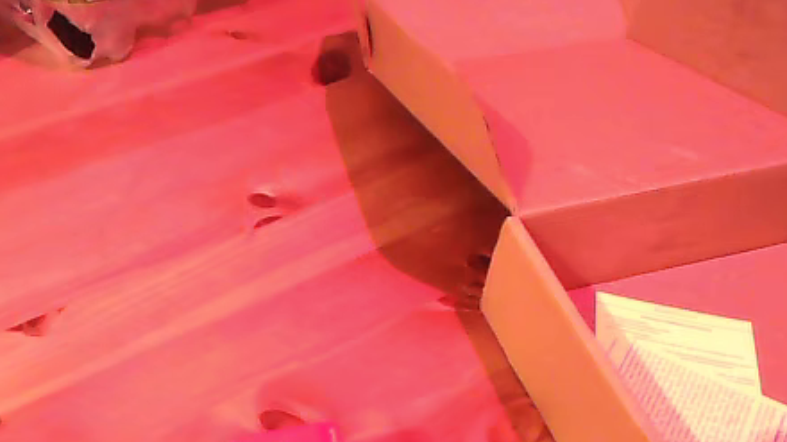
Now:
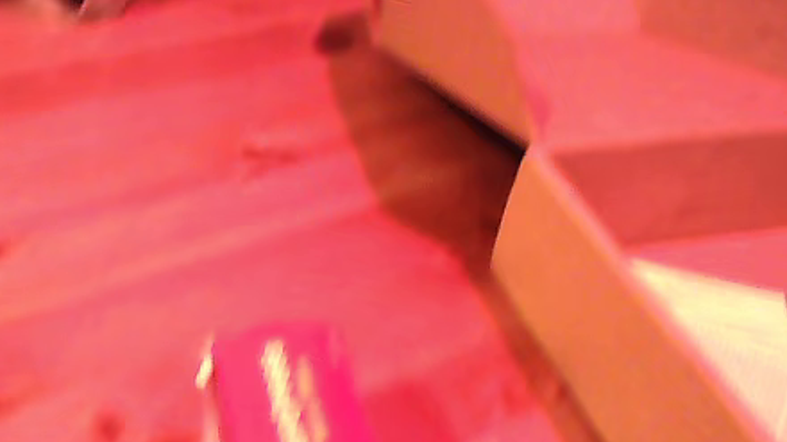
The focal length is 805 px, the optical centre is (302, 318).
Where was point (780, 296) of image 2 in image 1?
[747, 325]
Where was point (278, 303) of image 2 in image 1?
[288, 359]
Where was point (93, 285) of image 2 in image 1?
[125, 352]
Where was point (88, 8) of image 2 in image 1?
[97, 57]
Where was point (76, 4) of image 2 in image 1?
[85, 55]
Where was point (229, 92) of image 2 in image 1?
[235, 135]
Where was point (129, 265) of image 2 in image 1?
[155, 330]
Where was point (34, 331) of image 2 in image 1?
[78, 403]
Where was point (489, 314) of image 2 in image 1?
[478, 357]
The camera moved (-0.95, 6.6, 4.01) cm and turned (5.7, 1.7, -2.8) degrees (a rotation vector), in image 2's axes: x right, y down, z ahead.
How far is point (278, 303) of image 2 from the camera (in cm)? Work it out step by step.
Same point in image 1: (288, 359)
Lens distortion: small
With the camera's turn undone = (288, 359) rotated by (-5.7, -1.7, 2.8) degrees = (260, 439)
Parallax in y = 439 - 303 = 136 px
Pixels from centre = 439 - 318 = 121 px
Depth = (focal length * move down - pixels from centre * move ahead) / parallax = (805 * 6.6 - 121 * 4.01) / 136 = (5313 - 485.21) / 136 = 4827.79 / 136 = 35.5 cm
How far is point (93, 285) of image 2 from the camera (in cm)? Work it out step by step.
Same point in image 1: (125, 352)
Lens distortion: small
With the camera's turn undone = (125, 352) rotated by (-5.7, -1.7, 2.8) degrees = (95, 424)
Parallax in y = 424 - 285 = 139 px
Pixels from centre = 424 - 318 = 106 px
Depth = (focal length * move down - pixels from centre * move ahead) / parallax = (805 * 6.6 - 106 * 4.01) / 139 = (5313 - 425.06) / 139 = 4887.94 / 139 = 35.2 cm
